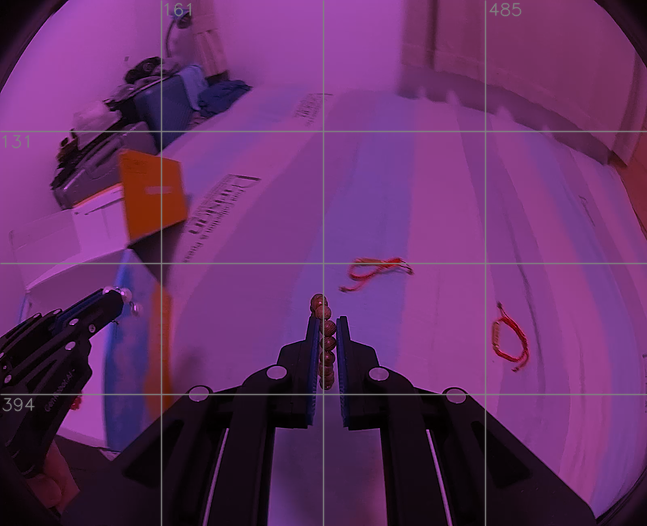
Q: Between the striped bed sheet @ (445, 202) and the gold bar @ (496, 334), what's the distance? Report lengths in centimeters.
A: 28.0
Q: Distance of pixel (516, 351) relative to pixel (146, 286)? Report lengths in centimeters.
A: 49.6
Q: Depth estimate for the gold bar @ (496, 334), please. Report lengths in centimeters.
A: 27.0
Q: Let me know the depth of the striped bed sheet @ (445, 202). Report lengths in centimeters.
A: 44.9
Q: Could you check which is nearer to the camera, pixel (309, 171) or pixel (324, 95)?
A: pixel (309, 171)
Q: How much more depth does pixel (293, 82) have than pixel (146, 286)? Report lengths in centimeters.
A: 65.9
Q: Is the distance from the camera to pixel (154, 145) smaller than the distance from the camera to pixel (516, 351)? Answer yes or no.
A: no
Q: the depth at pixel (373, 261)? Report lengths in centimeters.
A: 35.2
